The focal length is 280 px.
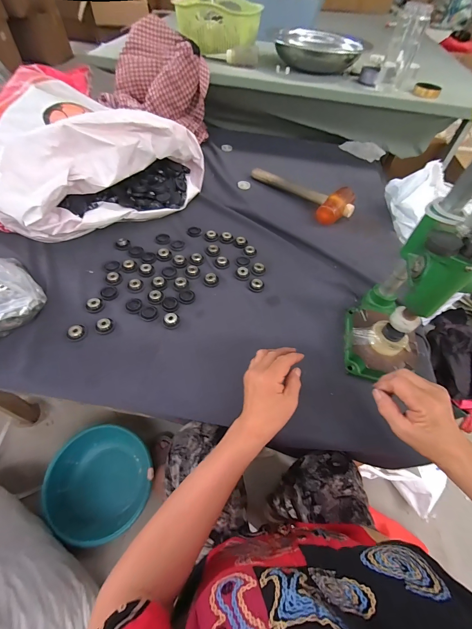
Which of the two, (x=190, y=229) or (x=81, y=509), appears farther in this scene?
(x=81, y=509)

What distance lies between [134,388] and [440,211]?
0.515 meters

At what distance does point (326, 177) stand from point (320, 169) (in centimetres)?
4.3

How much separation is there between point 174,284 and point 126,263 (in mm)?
116

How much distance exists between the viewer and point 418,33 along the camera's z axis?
2.299ft

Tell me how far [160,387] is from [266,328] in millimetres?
212

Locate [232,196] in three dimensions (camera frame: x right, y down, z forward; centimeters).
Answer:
(-1.0, -30.9, 74.7)

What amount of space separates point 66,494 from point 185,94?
43.98 inches

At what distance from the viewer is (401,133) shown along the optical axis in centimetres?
92.2

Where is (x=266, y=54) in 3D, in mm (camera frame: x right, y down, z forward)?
(88, -756, 837)

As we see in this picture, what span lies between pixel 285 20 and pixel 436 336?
1.234 m

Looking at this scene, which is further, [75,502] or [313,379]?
[75,502]

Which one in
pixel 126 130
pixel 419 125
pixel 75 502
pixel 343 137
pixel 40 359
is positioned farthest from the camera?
pixel 343 137

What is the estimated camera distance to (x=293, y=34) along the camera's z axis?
86.5cm

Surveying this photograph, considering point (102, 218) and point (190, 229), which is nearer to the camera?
point (102, 218)

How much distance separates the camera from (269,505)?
70.7 centimetres

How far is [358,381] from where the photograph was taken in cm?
46.9

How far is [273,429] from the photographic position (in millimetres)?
358

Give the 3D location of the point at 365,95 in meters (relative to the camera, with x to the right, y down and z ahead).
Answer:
(0.362, -0.611, 0.803)

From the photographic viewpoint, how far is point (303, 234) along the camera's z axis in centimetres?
68.4

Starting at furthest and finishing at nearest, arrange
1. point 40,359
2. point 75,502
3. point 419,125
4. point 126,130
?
point 419,125 → point 75,502 → point 126,130 → point 40,359

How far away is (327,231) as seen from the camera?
69.3 centimetres

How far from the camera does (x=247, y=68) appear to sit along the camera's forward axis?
84.0cm
